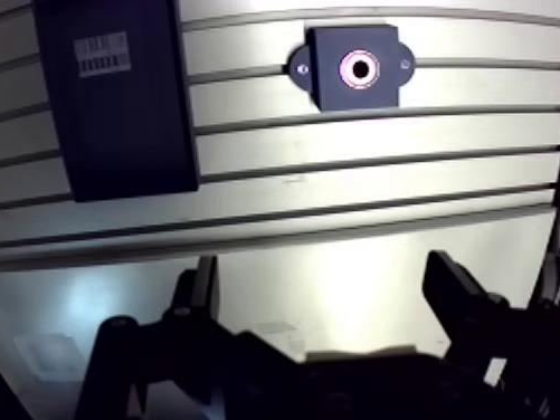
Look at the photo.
greater camera distance (the point at x=411, y=292, the point at x=226, y=77):
the point at x=411, y=292
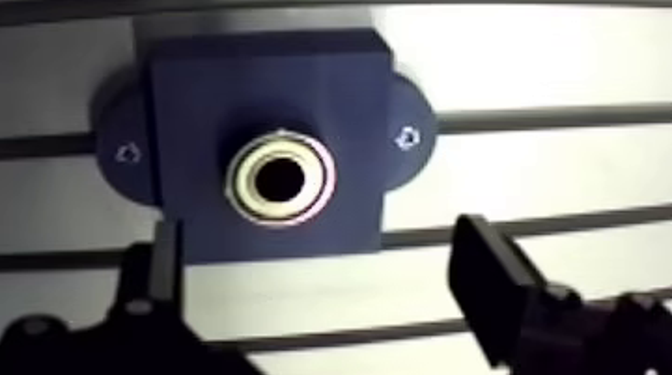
greater camera distance (the table seen at x=605, y=53, the bearing seen at x=241, y=180):
the table
